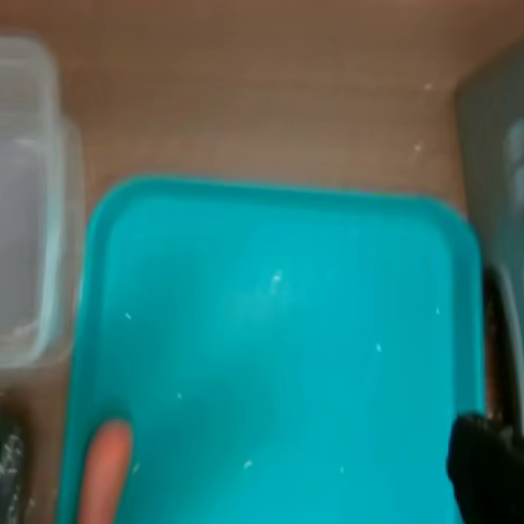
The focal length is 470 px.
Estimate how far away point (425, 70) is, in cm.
41.1
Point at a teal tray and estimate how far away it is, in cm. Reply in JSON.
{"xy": [280, 328], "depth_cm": 36.1}
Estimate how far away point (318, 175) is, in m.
0.385
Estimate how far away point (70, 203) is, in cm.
35.7
